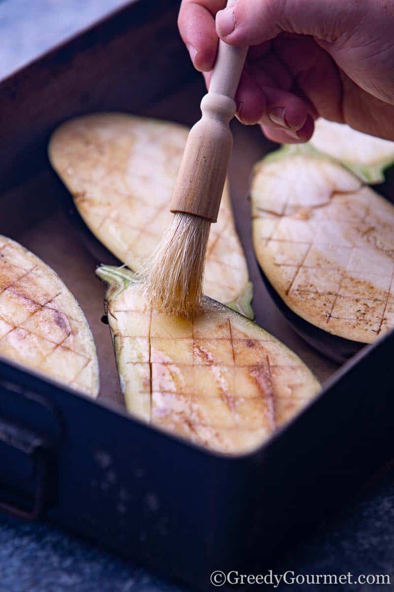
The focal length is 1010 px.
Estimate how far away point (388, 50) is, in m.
0.559
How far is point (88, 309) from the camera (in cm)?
57.6
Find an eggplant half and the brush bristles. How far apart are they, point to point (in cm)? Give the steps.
Eggplant half: pixel (203, 371), depth ≈ 51.8 cm
Brush bristles: pixel (178, 267), depth ≈ 53.3 cm
Difference across the image ≈ 5.5 cm
Depth difference = 53.3 − 51.8 = 1.5 cm
Straight-line distance = √(difference across the image² + depth difference²) = √(5.5² + 1.5²) = 5.7 cm
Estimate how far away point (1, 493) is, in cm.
49.7
